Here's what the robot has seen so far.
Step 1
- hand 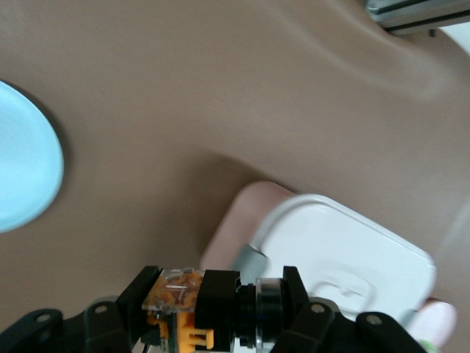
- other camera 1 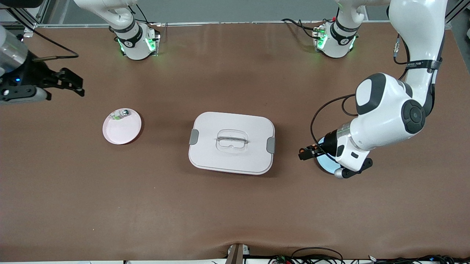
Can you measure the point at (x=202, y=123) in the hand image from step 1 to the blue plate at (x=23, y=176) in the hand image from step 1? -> 9.1 in
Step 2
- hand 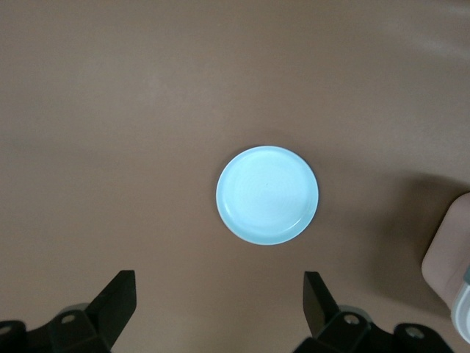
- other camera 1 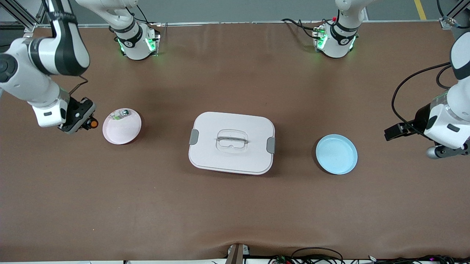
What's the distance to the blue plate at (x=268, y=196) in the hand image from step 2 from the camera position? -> 21.1 in
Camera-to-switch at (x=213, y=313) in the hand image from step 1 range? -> 4.8 in
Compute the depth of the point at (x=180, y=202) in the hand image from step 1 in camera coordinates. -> 16.8 in
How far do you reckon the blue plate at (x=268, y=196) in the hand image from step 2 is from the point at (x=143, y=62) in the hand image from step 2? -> 13.1 in
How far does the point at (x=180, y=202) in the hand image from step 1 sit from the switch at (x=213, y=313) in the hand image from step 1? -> 12.3 in
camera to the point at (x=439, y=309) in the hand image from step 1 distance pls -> 28.8 in
